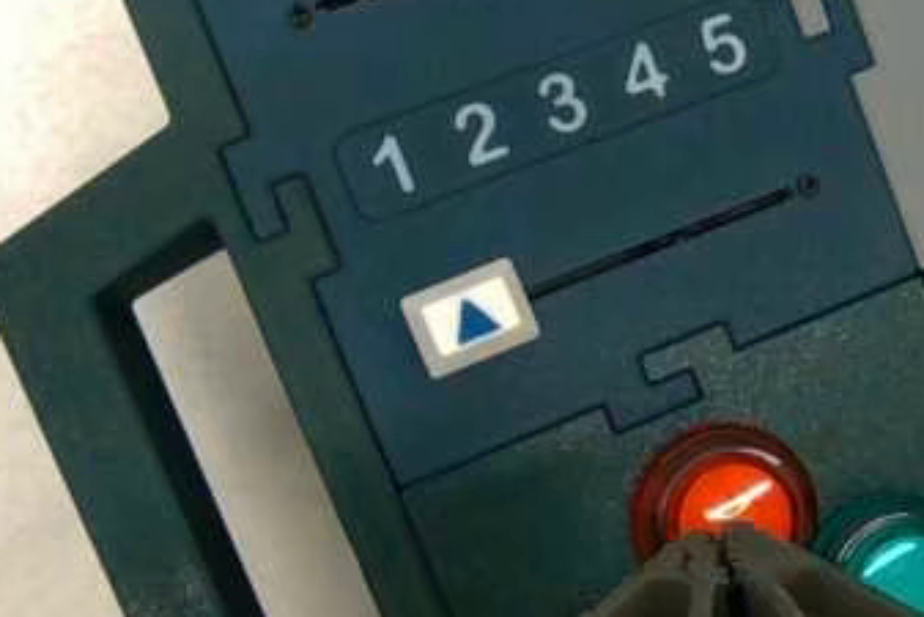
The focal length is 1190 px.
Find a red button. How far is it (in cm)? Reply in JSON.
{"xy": [727, 481], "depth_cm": 20.1}
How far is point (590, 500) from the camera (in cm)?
20.4
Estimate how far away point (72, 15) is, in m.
0.266
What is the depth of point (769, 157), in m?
0.209
